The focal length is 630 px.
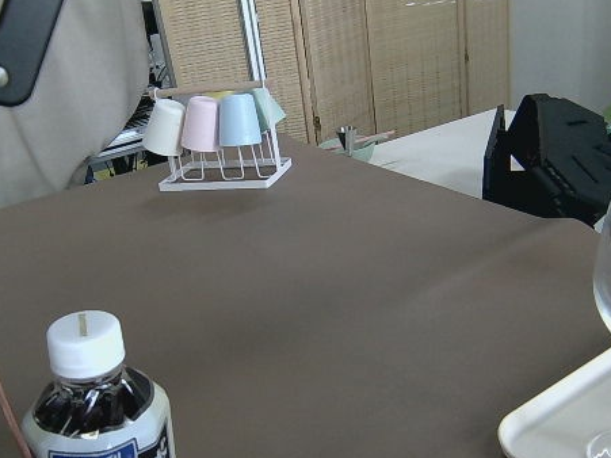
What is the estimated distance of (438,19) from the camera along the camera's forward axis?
7.665 ft

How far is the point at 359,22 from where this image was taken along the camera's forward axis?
215.2cm

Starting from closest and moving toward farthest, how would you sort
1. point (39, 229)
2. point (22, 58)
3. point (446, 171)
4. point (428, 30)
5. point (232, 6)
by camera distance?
point (22, 58), point (39, 229), point (446, 171), point (232, 6), point (428, 30)

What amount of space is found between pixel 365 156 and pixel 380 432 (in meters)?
0.999

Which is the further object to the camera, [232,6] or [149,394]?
[232,6]

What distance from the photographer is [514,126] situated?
1.053 meters

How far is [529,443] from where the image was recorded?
1.520ft

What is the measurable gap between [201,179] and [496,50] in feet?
5.864

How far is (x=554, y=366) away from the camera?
0.545 metres

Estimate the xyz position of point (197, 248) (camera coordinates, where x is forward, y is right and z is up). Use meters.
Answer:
(0.903, -0.157, -0.029)

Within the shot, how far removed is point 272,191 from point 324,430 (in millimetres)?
631

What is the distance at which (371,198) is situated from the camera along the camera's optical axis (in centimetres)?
98.6

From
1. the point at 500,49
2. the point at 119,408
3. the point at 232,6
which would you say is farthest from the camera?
the point at 500,49

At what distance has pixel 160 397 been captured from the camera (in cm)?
27.2

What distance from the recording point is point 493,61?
257.2 cm

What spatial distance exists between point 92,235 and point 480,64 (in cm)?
192.8

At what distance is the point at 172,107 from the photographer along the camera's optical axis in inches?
43.61

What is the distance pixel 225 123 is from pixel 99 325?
0.861 m

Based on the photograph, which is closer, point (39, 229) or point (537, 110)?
point (537, 110)

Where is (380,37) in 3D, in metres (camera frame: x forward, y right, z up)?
(2.228, 0.257, 0.663)

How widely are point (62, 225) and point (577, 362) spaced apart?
0.863 meters

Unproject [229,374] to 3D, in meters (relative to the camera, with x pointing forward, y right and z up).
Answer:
(0.601, -0.074, -0.142)
